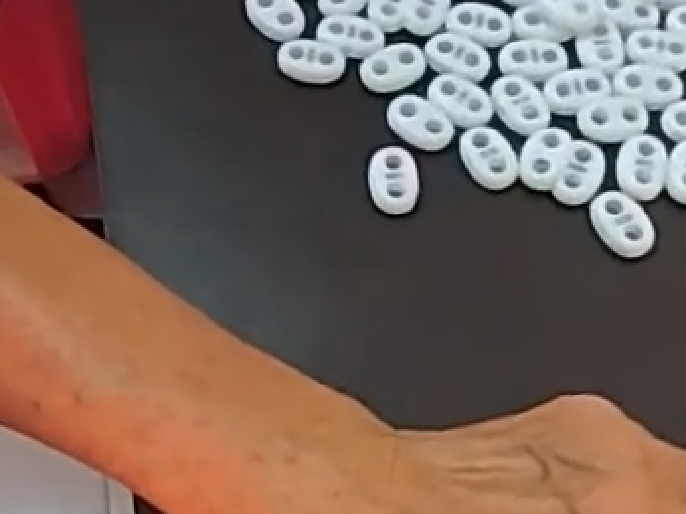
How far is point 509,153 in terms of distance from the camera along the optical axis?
1.222ft

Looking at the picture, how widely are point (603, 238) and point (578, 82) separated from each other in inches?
2.20

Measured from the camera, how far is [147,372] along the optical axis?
0.275 metres

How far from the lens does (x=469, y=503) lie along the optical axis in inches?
10.20

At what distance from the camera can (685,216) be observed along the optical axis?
0.371 m

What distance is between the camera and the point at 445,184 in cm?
37.2

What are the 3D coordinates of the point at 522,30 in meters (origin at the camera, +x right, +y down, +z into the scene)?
(0.060, -0.077, 0.394)

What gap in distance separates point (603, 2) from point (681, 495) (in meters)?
0.195

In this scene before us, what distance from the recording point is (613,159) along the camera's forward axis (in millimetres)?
375

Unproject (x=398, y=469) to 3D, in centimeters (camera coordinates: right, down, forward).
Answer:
(1.2, 4.8, 26.6)

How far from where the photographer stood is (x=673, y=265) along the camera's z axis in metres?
0.367

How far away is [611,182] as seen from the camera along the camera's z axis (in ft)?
1.214

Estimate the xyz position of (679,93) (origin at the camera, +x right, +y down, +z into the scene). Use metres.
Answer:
(0.110, -0.054, 0.387)

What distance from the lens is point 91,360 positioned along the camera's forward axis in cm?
27.7

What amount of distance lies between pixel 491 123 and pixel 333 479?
15.7 centimetres
